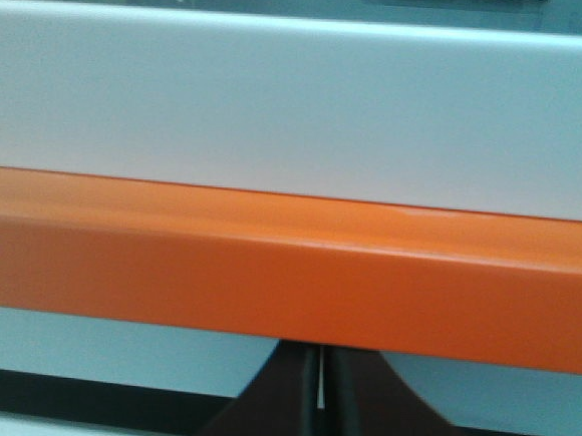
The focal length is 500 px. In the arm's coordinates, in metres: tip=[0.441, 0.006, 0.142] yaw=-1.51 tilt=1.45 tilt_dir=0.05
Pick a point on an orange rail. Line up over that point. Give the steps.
Orange rail: pixel (320, 277)
Spot straight below the gripper: (321, 341)
Error right in the image ~ -0.002 m
Error up in the image ~ -0.006 m (measured parallel to the ground, though from here the point appears above the landing spot)
Image right, in the arm's axes = (cos(yaw), sin(yaw)) = (cos(-1.51), sin(-1.51)) = (0.061, -0.998)
Image up, in the arm's axes = (-sin(yaw), cos(yaw)) = (0.998, 0.061)
Move = error right * image right + error up * image up = -0.002 * (0.061, -0.998) + (-0.006) * (0.998, 0.061) = (-0.006, 0.002) m
New position = tip + move = (0.441, 0.006) + (-0.006, 0.002) = (0.435, 0.008) m
Distance to move = sqrt((-0.006)**2 + 0.002**2) = 0.006 m
Already lined up (within 0.02 m)? 0.006 < 0.02, so yes
